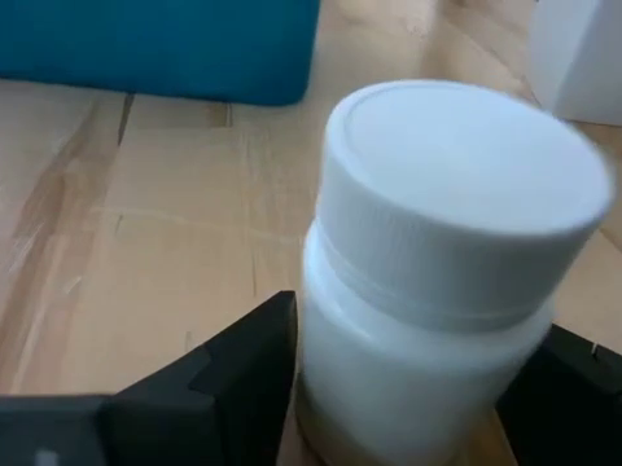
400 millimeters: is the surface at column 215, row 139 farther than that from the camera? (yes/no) no
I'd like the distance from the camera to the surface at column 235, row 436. 64 millimeters
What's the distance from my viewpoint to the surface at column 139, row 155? 166 millimeters
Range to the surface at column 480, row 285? 50 millimeters
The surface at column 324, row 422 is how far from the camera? 81 millimeters
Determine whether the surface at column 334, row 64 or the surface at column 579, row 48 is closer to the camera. the surface at column 579, row 48
